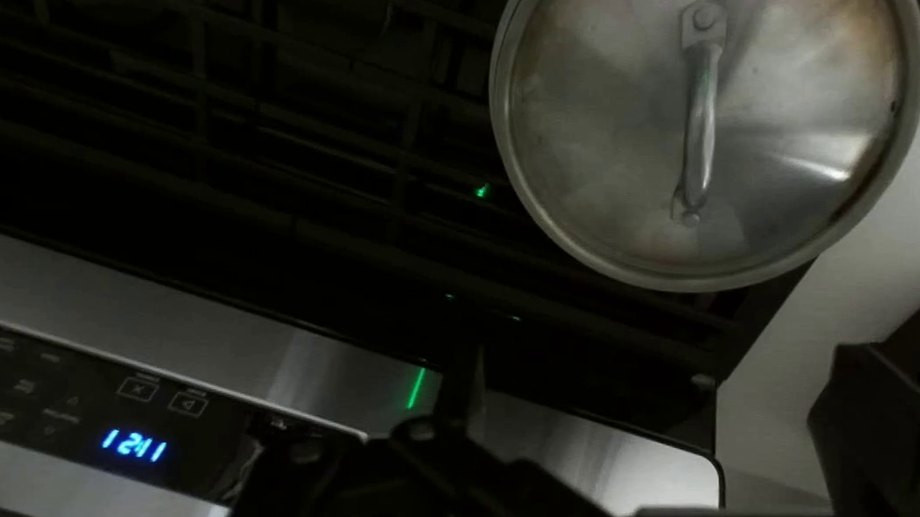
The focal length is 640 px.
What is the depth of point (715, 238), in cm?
35.9
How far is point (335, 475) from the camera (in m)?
0.104
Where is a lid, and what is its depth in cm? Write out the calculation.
Position in the image: (706, 92)
Edges: (495, 131), (913, 131)
Apparent size = 913 - 495 = 418 px
Physical size ≈ 19.5 cm
Distance from the camera = focal length × physical size / apparent size = 640 × 19.5 / 418 = 29.9 cm
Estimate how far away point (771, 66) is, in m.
0.301
